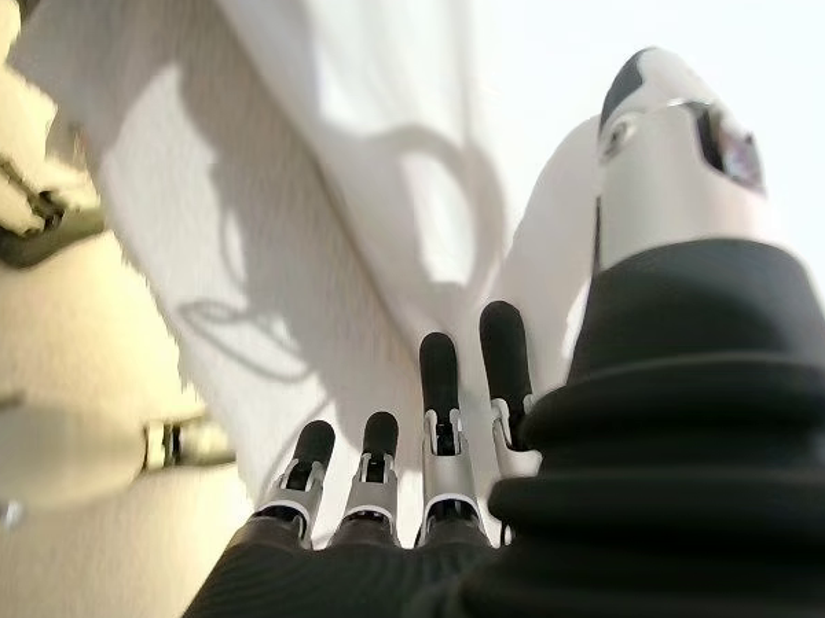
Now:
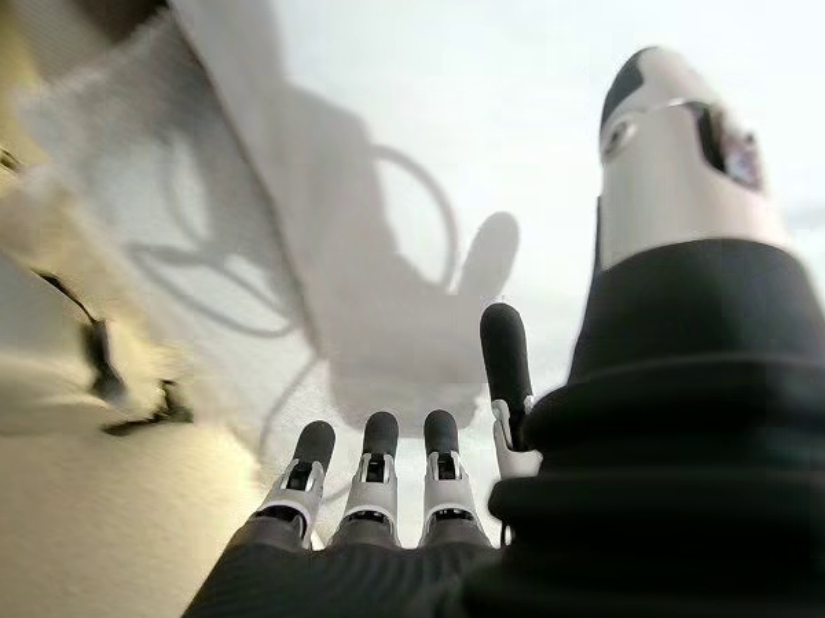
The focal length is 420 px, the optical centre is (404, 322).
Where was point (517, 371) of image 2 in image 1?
on the gripper
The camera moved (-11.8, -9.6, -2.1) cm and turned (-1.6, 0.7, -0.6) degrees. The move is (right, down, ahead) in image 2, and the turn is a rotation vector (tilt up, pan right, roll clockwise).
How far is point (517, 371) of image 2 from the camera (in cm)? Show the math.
Match in image 1: it moves with the camera, so can't triangulate
Estimated depth ~ 11.1 cm
